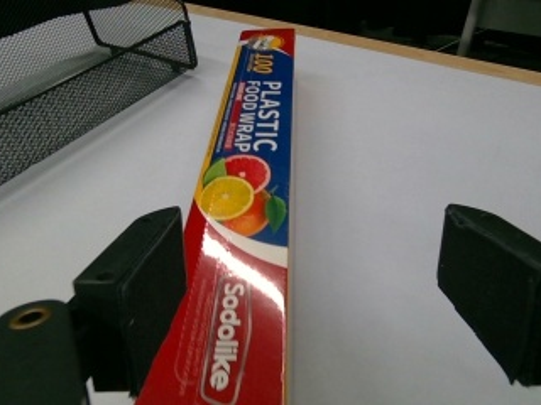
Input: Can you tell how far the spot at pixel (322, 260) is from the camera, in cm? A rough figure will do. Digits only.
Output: 23
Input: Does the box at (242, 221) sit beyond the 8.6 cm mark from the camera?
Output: yes
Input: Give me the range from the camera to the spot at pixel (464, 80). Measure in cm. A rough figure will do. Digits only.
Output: 37
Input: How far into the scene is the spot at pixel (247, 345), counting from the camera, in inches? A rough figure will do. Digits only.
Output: 5
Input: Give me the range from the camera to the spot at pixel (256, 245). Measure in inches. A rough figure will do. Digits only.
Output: 7
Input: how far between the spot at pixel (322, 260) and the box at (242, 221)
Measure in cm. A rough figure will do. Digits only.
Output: 7
